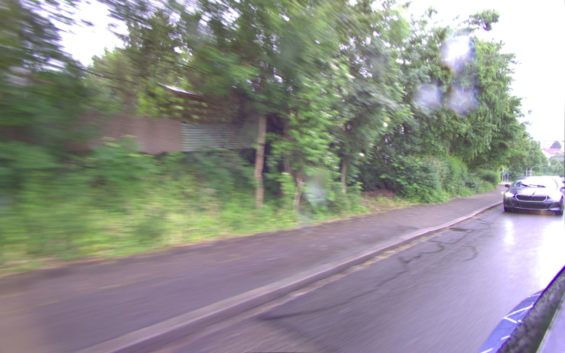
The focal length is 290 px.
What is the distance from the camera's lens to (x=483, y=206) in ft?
42.1

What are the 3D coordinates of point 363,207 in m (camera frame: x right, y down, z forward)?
(2.92, 1.13, 10.02)

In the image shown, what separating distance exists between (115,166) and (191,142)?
3909 mm

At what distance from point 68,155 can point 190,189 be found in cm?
282

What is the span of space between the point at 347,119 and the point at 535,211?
9341mm

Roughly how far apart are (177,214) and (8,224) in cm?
295

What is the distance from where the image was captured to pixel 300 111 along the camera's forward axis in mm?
7048

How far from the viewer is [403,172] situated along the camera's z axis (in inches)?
536

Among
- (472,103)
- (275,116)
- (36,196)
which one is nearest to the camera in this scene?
(36,196)

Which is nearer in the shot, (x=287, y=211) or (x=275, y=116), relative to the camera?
(x=287, y=211)

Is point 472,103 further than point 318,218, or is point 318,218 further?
point 472,103

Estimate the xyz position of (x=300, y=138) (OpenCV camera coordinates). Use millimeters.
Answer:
(550, -848, 7322)

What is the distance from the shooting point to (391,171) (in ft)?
45.5

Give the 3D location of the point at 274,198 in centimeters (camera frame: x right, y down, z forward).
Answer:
(-15, 77, 928)

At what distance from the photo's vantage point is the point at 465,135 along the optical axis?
17.8 meters

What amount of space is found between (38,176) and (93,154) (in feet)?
2.97

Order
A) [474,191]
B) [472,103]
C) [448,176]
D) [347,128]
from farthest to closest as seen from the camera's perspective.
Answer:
[474,191] → [472,103] → [448,176] → [347,128]

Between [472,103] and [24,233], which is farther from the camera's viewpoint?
[472,103]

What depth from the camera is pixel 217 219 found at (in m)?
6.75

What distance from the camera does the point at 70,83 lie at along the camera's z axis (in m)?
5.15

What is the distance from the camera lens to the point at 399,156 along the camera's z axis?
1392 centimetres

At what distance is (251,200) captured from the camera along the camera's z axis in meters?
8.88

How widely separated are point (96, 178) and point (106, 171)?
21 cm
